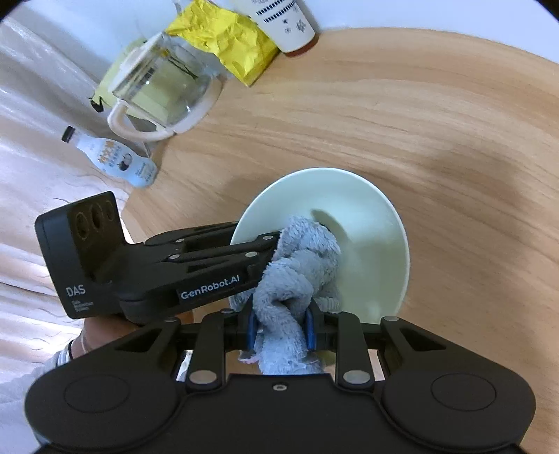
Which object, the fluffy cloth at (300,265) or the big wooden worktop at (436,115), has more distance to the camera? The big wooden worktop.
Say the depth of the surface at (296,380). Roughly 5.7 centimeters.
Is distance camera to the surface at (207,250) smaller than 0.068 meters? No.
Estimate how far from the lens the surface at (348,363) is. Roughly 6.2 centimeters.
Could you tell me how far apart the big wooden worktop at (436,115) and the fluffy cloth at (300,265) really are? Roughly 19.7 centimeters.
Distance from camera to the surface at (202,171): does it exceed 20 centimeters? Yes.
